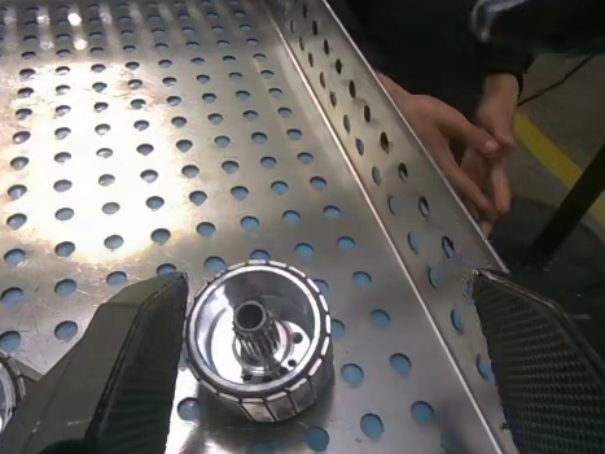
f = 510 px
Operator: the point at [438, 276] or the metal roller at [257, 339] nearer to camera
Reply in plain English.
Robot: The metal roller at [257, 339] sits closer.
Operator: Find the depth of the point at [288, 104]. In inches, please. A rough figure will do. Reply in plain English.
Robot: I'd say 9 inches.
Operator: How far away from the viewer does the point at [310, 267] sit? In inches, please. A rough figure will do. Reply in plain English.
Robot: It's 7 inches away.
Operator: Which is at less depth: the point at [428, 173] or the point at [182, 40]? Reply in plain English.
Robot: The point at [428, 173].
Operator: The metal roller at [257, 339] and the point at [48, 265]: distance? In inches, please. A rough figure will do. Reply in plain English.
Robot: My estimate is 3 inches.
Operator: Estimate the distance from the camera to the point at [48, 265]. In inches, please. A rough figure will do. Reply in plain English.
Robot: Its depth is about 6 inches.
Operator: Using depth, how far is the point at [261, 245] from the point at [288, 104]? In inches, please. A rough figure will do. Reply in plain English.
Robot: Best guess: 3 inches.
